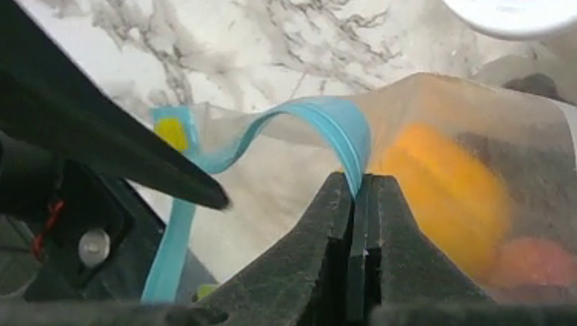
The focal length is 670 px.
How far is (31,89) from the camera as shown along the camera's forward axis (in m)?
0.16

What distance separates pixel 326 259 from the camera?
3.77 inches

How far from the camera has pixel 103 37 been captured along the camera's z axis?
58.6cm

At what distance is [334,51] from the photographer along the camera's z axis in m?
0.46

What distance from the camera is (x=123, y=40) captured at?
22.51 inches

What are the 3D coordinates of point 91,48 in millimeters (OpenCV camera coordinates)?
(-164, -99, 591)

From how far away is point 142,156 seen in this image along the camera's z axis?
0.575 ft

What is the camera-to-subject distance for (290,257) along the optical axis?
9.7cm

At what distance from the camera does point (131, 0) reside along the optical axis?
0.58 m

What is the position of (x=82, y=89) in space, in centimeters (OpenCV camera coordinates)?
(-4.9, -1.8, 16.8)

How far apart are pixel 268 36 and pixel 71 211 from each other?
21.2 cm

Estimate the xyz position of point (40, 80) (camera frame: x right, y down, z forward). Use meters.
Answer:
(-0.057, -0.020, 0.164)

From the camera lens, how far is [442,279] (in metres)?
0.09

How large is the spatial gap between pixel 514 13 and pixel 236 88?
285 millimetres

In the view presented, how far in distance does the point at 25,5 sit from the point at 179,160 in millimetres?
538

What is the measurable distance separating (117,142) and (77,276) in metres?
0.40

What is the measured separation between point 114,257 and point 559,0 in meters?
0.40
